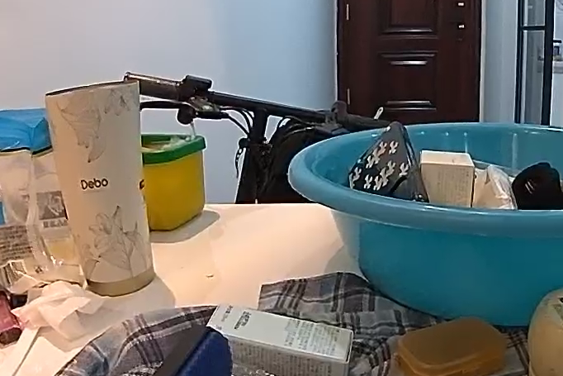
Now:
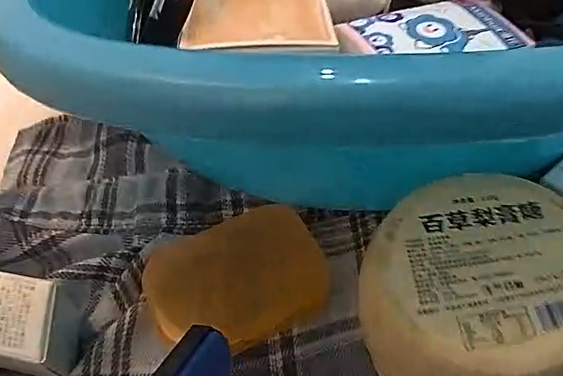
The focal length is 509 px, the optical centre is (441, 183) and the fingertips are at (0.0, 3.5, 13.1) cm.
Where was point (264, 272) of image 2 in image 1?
[470, 341]
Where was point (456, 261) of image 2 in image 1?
out of view
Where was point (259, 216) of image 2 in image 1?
[462, 319]
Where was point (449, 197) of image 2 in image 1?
out of view
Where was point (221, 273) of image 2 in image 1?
[442, 342]
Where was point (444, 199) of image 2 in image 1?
out of view
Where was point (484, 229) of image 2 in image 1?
out of view
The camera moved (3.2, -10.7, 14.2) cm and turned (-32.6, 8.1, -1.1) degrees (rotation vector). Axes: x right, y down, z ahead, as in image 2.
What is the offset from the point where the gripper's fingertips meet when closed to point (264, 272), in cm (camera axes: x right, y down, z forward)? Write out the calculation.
In image 1: (470, 341)
Lens distortion: small
Without the rotation = (470, 341) rotated by (32.6, -8.1, 1.1) degrees = (396, 43)
Disparity in y = 43 - 272 = -229 px
Pixels from centre = 43 - 183 = -140 px
Depth = (focal length * move down - pixels from centre * move ahead) / disparity = (509 * (-10.7) - (-140) * 14.2) / (-229) = (-5446.3 - (-1988)) / (-229) = -3458.3 / (-229) = 15.1 cm
Right of the camera ≈ -5.5 cm
Down from the camera ≈ 2.8 cm
Offset = (right, down, depth) - fingertips = (-5.5, 2.8, 15.1) - (0.0, 3.5, 13.1) = (-5.5, -0.7, 2.0) cm
If I closed now, would that point be between the fingertips? no
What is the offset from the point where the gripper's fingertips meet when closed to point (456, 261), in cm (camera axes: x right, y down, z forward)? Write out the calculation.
In image 1: out of view, so can't triangulate
Estimated depth ≈ 13.1 cm
Right of the camera = (x - centre x) * depth / focal length = (456 - 441) * 13.1 / 509 = 0.4 cm
Down from the camera = (y - centre y) * depth / focal length = (261 - 183) * 13.1 / 509 = 2.0 cm
Offset = (right, down, depth) - fingertips = (0.4, 2.0, 13.1) - (0.0, 3.5, 13.1) = (0.4, -1.5, 0.0) cm
If I closed now, would that point be between the fingertips? maybe
